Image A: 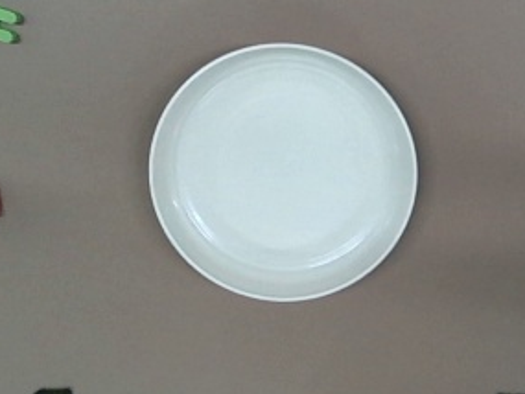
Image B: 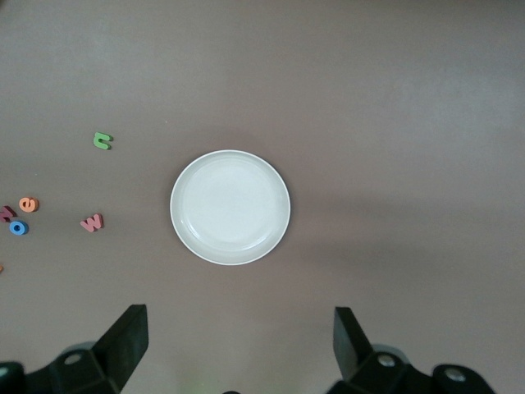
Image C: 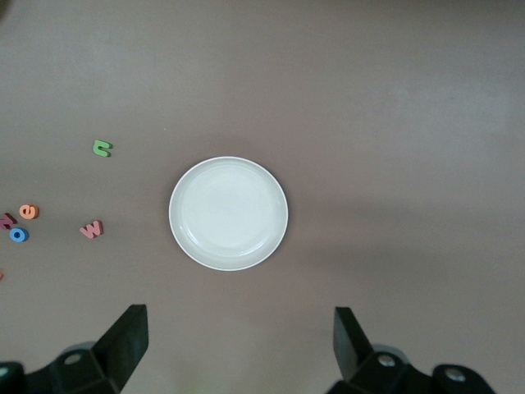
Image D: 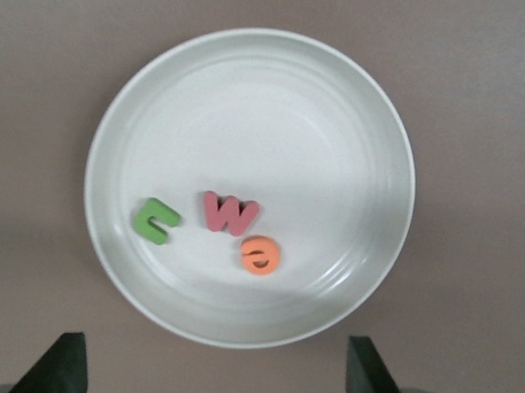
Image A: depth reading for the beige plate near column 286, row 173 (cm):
54.7
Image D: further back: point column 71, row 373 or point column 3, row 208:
point column 3, row 208
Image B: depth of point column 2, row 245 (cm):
55.4
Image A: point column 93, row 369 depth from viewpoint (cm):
62.0
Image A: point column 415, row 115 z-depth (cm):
52.8
